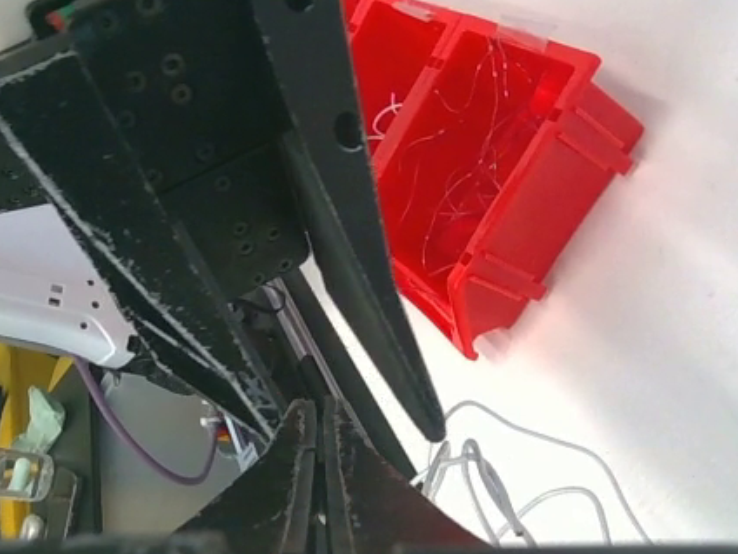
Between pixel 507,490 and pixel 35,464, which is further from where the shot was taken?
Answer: pixel 35,464
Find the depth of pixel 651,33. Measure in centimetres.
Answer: 43.7 cm
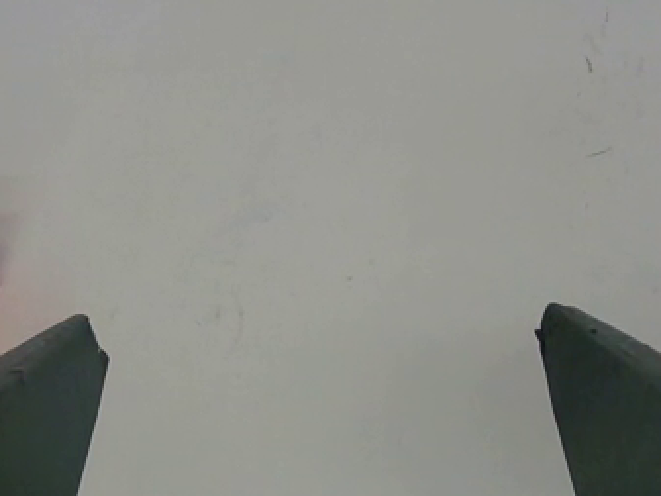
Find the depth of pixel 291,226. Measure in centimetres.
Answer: 48.3 cm
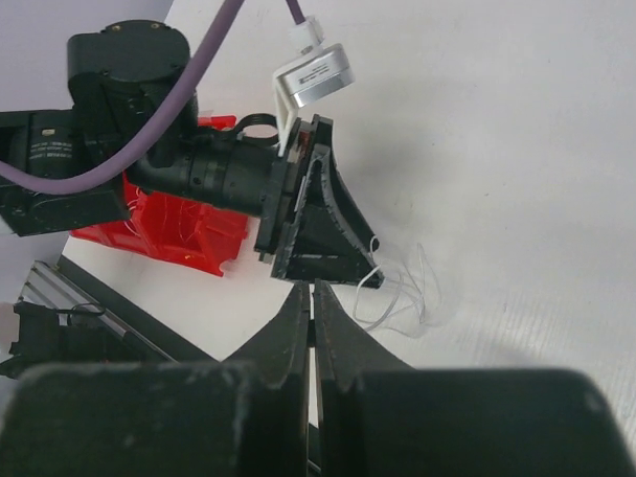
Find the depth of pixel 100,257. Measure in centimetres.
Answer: 67.0 cm
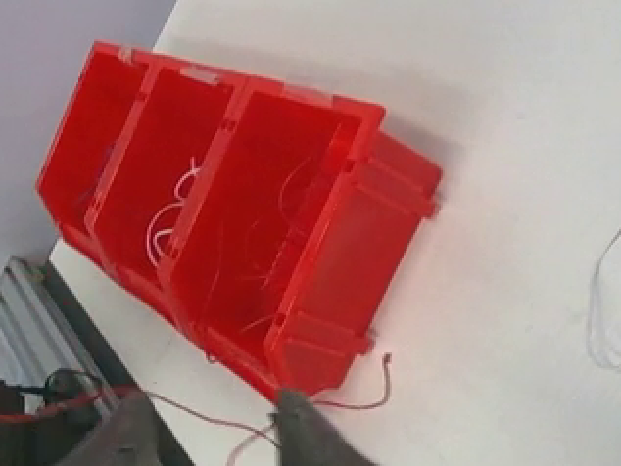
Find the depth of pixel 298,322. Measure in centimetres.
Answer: 41.0 cm
